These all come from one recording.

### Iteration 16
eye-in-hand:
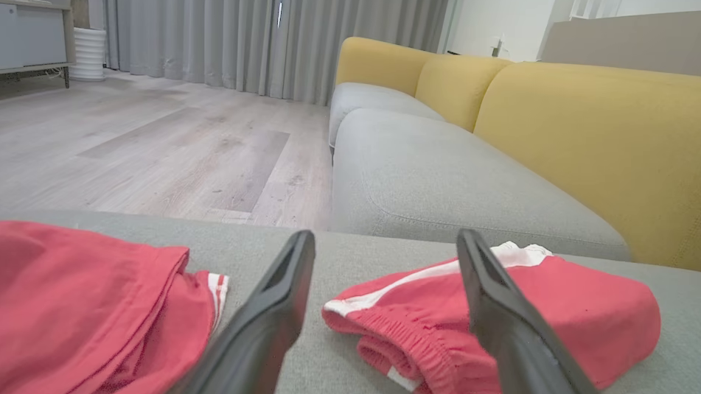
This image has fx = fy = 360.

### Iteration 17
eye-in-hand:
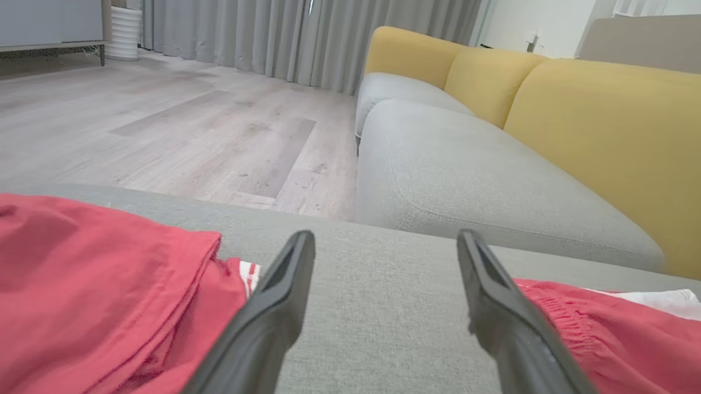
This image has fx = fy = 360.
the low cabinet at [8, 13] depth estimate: 170.4 centimeters.
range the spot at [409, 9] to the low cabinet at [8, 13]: 269.9 centimeters.
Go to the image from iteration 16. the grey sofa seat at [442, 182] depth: 69.8 centimeters.
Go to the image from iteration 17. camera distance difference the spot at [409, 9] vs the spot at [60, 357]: 306.9 centimeters.
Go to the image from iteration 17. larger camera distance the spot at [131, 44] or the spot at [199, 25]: The spot at [199, 25].
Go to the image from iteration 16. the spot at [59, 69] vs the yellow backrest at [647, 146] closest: The yellow backrest at [647, 146].
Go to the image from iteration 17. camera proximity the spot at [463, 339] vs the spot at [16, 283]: The spot at [16, 283].
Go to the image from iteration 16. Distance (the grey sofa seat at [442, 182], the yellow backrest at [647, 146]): 45.4 centimeters.
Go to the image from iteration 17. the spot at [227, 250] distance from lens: 30.3 centimeters.
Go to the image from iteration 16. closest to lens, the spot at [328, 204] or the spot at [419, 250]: The spot at [419, 250].
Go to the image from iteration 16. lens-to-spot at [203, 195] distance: 130.3 centimeters.
